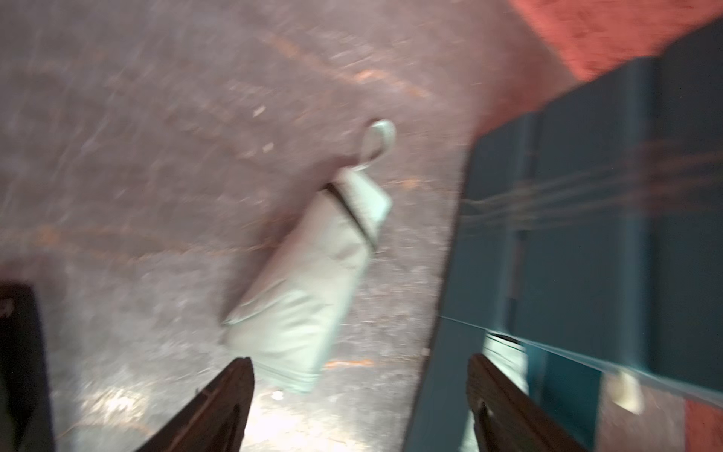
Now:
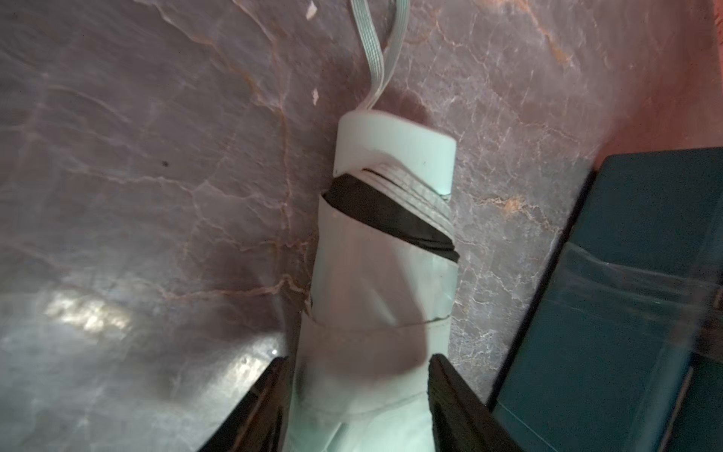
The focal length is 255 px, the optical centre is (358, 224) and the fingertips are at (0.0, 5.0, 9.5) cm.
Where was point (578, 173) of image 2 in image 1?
[457, 155]
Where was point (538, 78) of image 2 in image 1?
[403, 108]
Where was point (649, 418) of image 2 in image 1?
[502, 274]
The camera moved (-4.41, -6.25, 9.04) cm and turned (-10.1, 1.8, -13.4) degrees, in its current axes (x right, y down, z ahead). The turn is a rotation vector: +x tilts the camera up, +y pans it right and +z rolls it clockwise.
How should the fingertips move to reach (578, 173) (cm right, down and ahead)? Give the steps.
In image 1: (457, 155)
Lens distortion: small
Without the rotation = (457, 155) rotated by (10.1, -1.8, 13.4) degrees = (472, 131)
Disparity in x = 472 − 578 = -106 px
Pixels from centre = 472 − 358 = 114 px
Depth = (focal length × move right − pixels from centre × move ahead) ÷ disparity = (255 × (-4.41) − 114 × 9.04) ÷ (-106) = (-1124.55 − 1030.56) ÷ (-106) = -2155.11 ÷ (-106) = 20.3 cm
Right of the camera ≈ 17.6 cm
Down from the camera ≈ -3.8 cm
Offset = (right, down, depth) − fingertips = (17.6, -3.8, 20.3) − (0.0, 5.0, 9.5) = (17.6, -8.8, 10.8) cm
Between the fingers? no
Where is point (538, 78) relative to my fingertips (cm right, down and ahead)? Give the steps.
In image 1: (403, 108)
Lens distortion: small
Without the rotation = (403, 108) rotated by (10.1, -1.8, 13.4) degrees = (432, 65)
Disparity in x = 432 − 538 = -106 px
Pixels from centre = 432 − 358 = 74 px
Depth = (focal length × move right − pixels from centre × move ahead) ÷ disparity = (255 × (-4.41) − 74 × 9.04) ÷ (-106) = (-1124.55 − 668.96) ÷ (-106) = -1793.51 ÷ (-106) = 16.9 cm
Right of the camera ≈ 12.0 cm
Down from the camera ≈ -9.1 cm
Offset = (right, down, depth) − fingertips = (12.0, -9.1, 16.9) − (0.0, 5.0, 9.5) = (12.0, -14.1, 7.4) cm
Between the fingers? no
